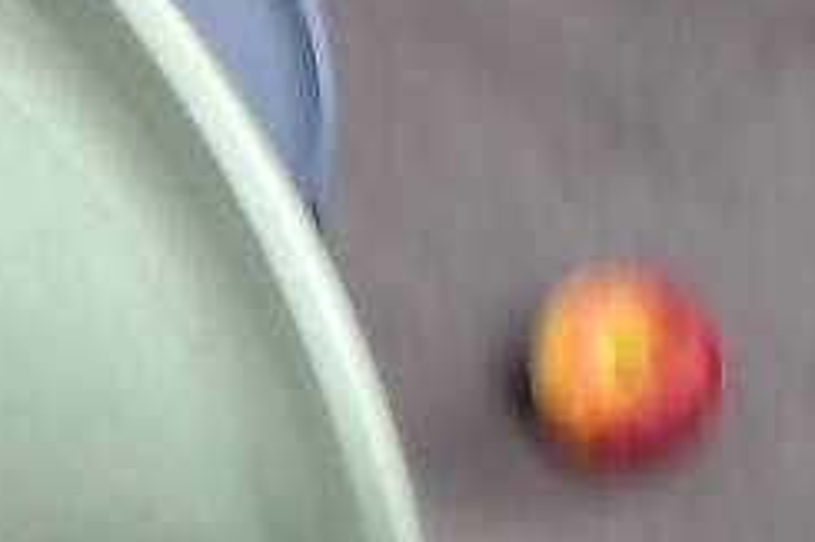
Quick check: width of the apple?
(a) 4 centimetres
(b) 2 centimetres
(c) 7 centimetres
c
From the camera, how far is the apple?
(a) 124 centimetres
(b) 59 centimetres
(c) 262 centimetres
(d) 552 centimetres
b
